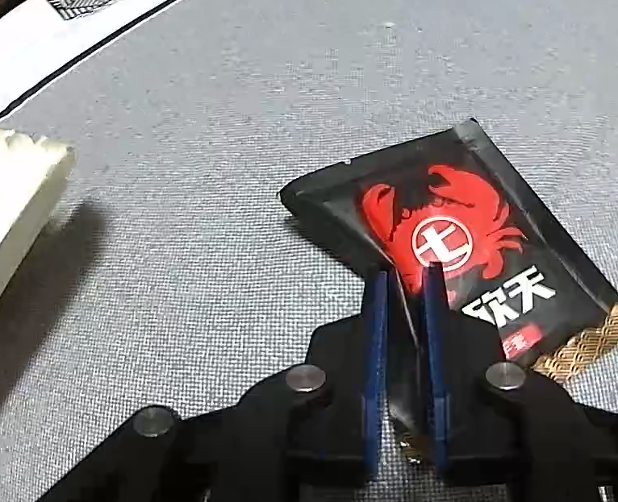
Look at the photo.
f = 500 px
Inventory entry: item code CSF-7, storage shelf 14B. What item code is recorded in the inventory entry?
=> The recorded item code is CSF-7.
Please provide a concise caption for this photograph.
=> A robotic gripper is positioned over a dark packet on a grey woven surface.
Calculate the distance from the red crab seen at (x=452, y=217) to the surface at (x=548, y=256). Answer in a sentence.
=> The surface at (x=548, y=256) lies at a distance from the red crab seen at (x=452, y=217) of about 2.9 cm.
depth from camera for the red crab seen at (x=452, y=217)
Answer in a sentence.
=> The z-distance from the camera to the red crab seen at (x=452, y=217) is 13.3 cm.
Is the surface at (x=530, y=122) farther from the camera than the surface at (x=574, y=14)? Reply YES or NO.
=> NO
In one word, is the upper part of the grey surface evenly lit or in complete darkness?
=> Lit
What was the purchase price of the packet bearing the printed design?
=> The photo cannot show that.
